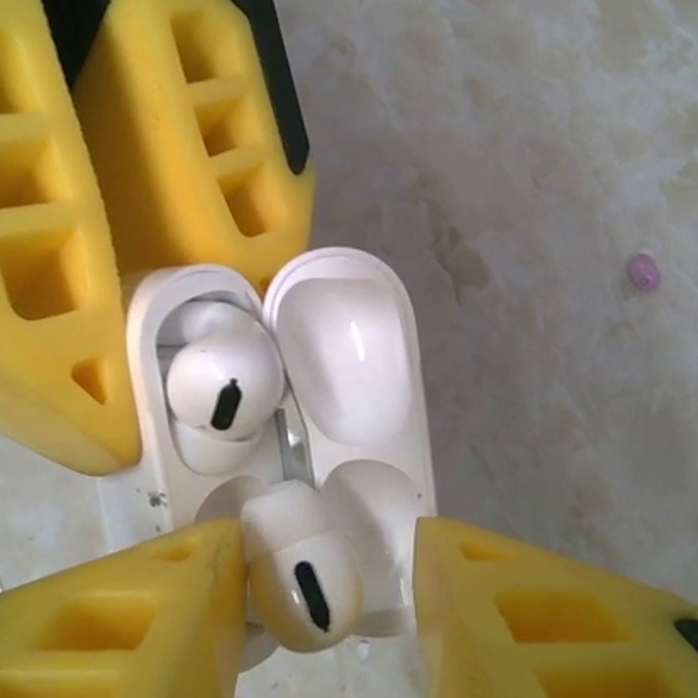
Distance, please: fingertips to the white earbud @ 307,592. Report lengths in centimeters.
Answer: 0.8 centimeters.
